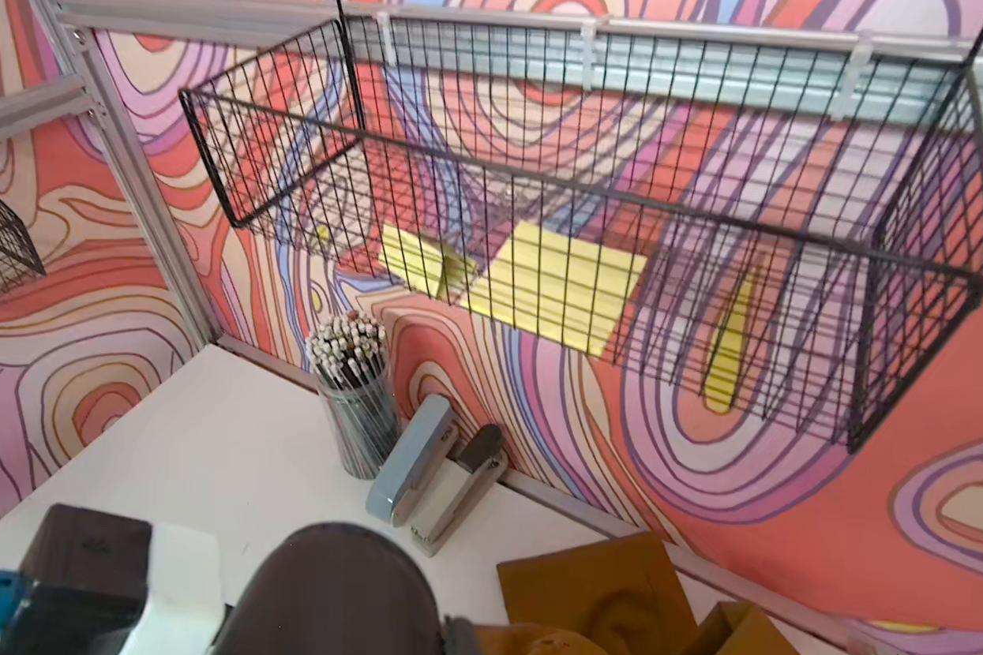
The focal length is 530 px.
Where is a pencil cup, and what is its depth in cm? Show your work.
Location: (365, 411)
Edge pixels: (333, 433), (398, 415)
Size in pixels = √((398 − 333)² + (433 − 415)²) = 67 px
Physical size ≈ 7.7 cm
Depth = focal length × physical size ÷ size in pixels = 530 × 7.7 ÷ 67 = 60.9 cm
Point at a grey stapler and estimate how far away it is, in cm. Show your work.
Location: (428, 487)
Edge pixels: (395, 445), (477, 499)
Size in pixels = √((477 − 395)² + (499 − 445)²) = 98 px
Physical size ≈ 11.0 cm
Depth = focal length × physical size ÷ size in pixels = 530 × 11.0 ÷ 98 = 59.5 cm
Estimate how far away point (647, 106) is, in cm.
36.4
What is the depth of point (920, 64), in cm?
24.7
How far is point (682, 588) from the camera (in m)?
0.533
